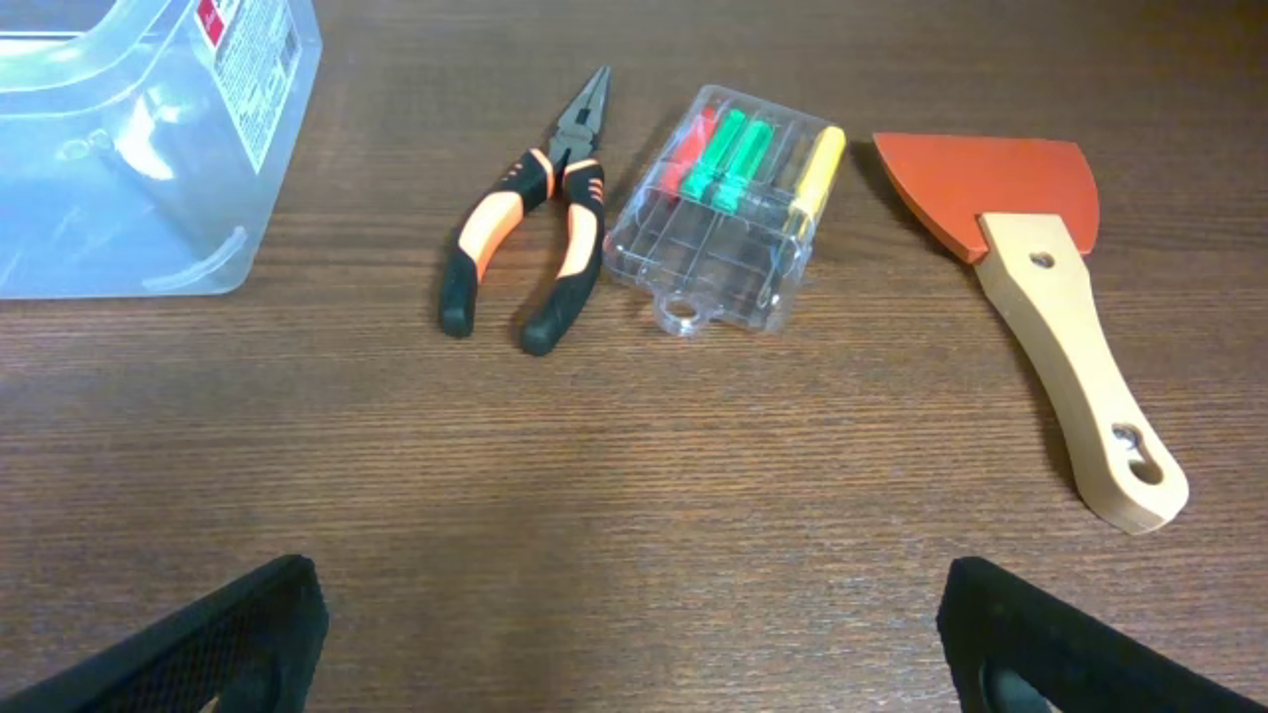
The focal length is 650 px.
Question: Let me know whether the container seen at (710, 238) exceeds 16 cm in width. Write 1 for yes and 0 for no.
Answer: 0

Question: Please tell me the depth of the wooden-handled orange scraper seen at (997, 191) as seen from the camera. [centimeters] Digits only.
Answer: 27.3

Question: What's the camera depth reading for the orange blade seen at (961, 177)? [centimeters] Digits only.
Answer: 27.7

